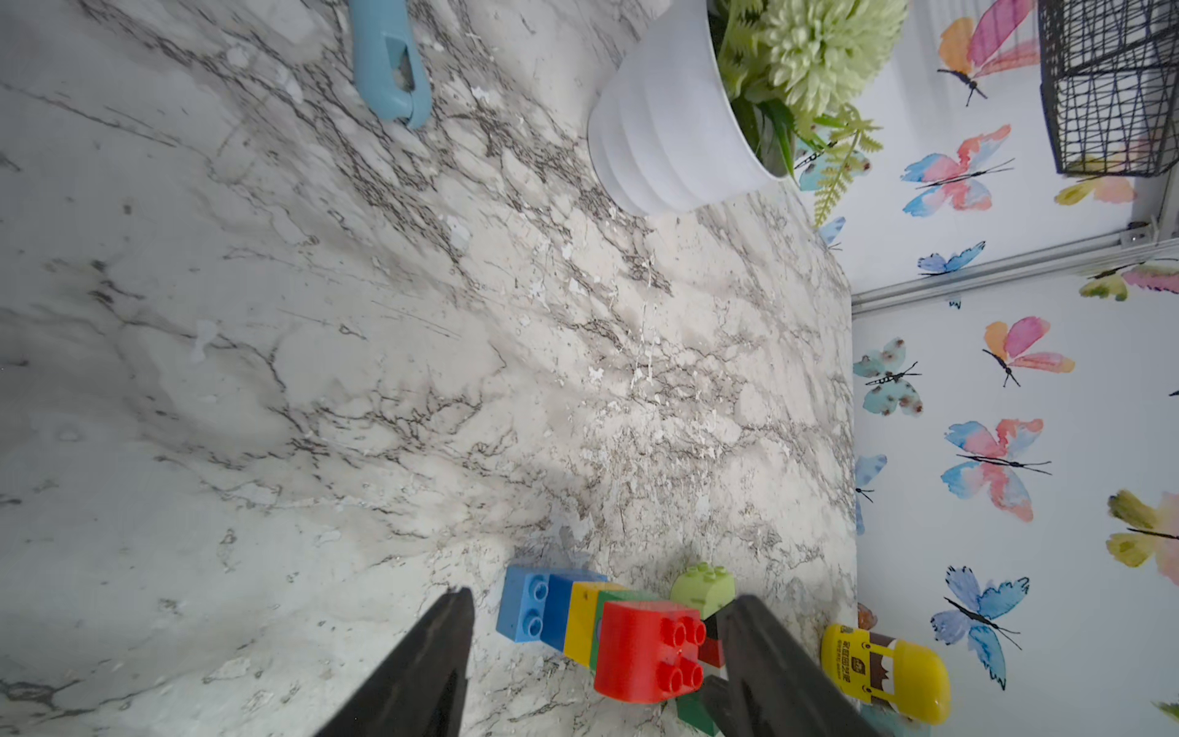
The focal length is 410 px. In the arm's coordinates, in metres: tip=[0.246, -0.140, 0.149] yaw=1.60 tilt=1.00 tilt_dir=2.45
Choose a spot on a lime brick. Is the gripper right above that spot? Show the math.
Lime brick: at (702, 589)
Spot straight below the gripper: (377, 541)
Error right in the picture: about 0.230 m
Error up in the picture: about -0.054 m
Picture right, in the arm's axes = (cos(yaw), sin(yaw)) = (cos(1.60), sin(1.60)) = (-0.029, 1.000)
Picture up, in the arm's axes = (-sin(yaw), cos(yaw)) = (-1.000, -0.029)
Move = error right * picture right + error up * picture up = 0.230 * (-0.029, 1.000) + (-0.054) * (-1.000, -0.029) = (0.047, 0.232) m
Goal = tip + move = (0.246, -0.140) + (0.047, 0.232) = (0.293, 0.092) m
Length of the move = sqrt(0.047^2 + 0.232^2) = 0.237 m
Lined up (within 0.02 m)? 0.237 >= 0.02, so no
